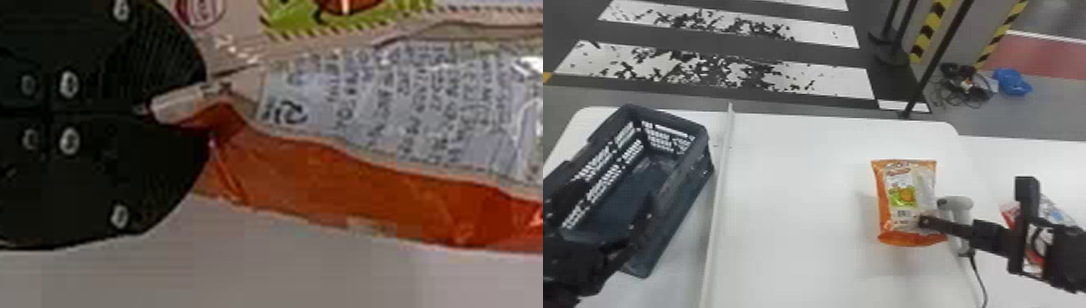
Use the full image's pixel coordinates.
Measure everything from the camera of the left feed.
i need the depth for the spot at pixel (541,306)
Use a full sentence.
In this image, the depth of the spot at pixel (541,306) is roughly 0.290 metres.

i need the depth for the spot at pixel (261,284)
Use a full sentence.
In this image, the depth of the spot at pixel (261,284) is roughly 0.266 metres.

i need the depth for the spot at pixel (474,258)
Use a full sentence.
In this image, the depth of the spot at pixel (474,258) is roughly 0.294 metres.

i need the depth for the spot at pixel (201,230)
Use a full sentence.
In this image, the depth of the spot at pixel (201,230) is roughly 0.271 metres.

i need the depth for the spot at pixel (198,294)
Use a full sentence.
In this image, the depth of the spot at pixel (198,294) is roughly 0.259 metres.

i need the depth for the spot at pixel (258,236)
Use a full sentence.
In this image, the depth of the spot at pixel (258,236) is roughly 0.275 metres.

